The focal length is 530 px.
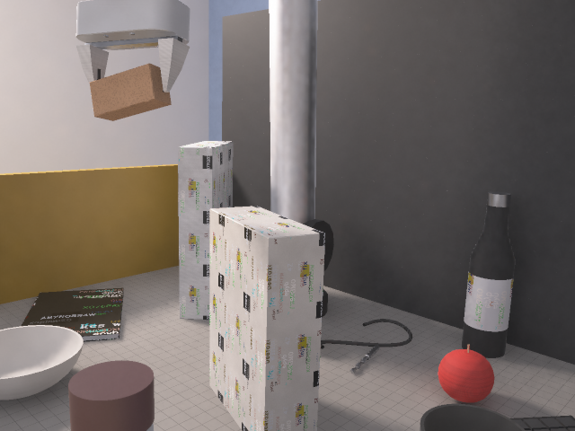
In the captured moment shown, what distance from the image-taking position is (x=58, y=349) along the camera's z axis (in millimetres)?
682

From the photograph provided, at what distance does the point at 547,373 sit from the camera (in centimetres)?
70.2

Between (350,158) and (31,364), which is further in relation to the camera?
(350,158)

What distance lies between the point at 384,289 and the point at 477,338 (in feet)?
0.72

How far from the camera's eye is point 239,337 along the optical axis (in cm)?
54.4

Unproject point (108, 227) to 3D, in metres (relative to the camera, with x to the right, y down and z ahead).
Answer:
(-0.345, 0.023, 1.011)

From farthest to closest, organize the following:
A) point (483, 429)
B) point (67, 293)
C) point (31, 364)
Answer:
point (67, 293) > point (31, 364) > point (483, 429)

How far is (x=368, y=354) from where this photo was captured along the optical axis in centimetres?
72.6

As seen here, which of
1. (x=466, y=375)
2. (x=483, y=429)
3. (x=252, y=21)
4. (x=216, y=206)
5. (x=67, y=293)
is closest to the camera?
(x=483, y=429)

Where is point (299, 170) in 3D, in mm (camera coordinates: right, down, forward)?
(19, -70, 814)

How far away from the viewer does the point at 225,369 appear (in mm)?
587

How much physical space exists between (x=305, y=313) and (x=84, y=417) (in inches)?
12.96

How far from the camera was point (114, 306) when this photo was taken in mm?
869

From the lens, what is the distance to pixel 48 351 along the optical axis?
684 mm

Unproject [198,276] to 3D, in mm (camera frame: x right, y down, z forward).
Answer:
(-142, 96, 835)

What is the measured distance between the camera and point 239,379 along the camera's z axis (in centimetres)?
55.1

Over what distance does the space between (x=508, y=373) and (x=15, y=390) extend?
1.971 ft

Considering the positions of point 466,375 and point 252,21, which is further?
point 252,21

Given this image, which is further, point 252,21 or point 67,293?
point 252,21

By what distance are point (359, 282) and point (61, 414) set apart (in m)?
0.56

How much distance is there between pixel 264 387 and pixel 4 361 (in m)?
0.38

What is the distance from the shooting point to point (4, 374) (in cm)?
64.8

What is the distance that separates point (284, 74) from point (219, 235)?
318 mm
